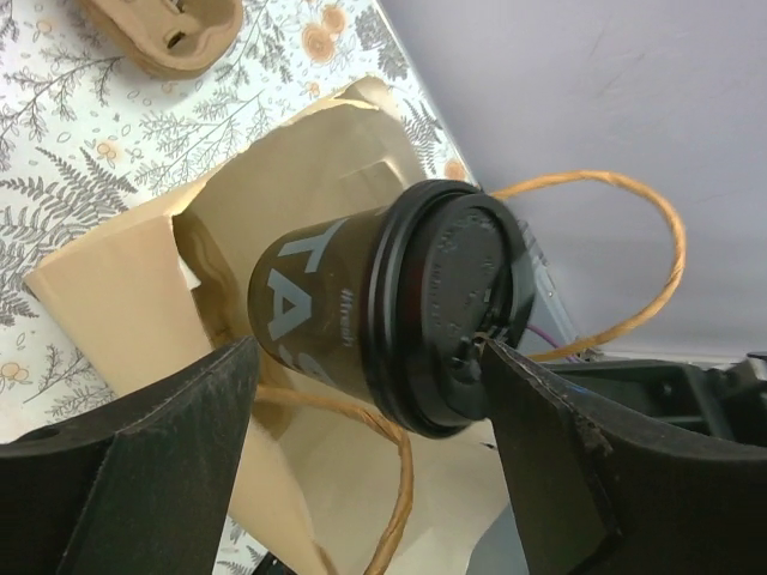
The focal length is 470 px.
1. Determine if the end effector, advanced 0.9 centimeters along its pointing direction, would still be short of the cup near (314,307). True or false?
True.
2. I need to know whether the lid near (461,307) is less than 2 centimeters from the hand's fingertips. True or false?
False.
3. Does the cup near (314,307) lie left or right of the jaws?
Left.
